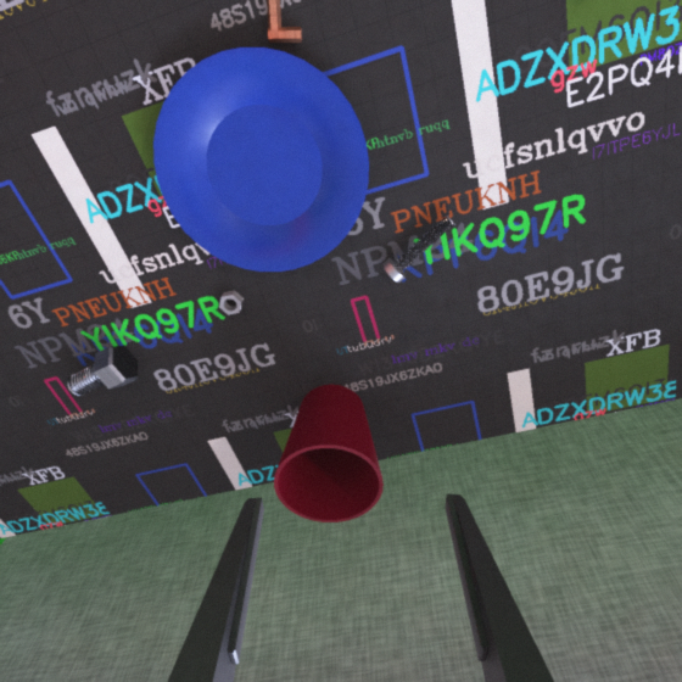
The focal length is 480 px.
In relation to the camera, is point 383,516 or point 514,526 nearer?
point 514,526

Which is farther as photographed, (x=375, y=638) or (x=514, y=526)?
(x=514, y=526)

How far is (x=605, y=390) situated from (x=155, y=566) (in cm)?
67.0

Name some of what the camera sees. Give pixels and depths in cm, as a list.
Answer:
- bolt (415, 250): 35.1 cm
- plate (261, 158): 32.8 cm
- nut (227, 306): 38.6 cm
- cup (329, 471): 42.0 cm

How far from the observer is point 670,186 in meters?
0.338

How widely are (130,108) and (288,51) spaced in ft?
0.362

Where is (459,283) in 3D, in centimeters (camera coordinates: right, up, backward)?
(9.3, 4.5, -37.7)

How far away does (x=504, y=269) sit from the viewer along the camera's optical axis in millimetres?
371

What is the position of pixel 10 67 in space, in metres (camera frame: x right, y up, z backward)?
(-0.210, 0.174, -0.306)

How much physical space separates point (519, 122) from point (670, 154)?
10.7 cm

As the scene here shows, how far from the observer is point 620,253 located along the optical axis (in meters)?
0.363

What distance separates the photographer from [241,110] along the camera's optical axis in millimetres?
313

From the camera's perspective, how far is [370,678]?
0.515 m

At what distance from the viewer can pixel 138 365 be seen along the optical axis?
0.421 metres

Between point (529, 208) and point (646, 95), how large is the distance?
9.4cm

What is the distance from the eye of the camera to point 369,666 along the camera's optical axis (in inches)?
20.71

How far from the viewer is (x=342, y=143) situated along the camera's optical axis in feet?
1.034

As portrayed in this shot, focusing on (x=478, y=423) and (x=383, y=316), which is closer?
(x=383, y=316)
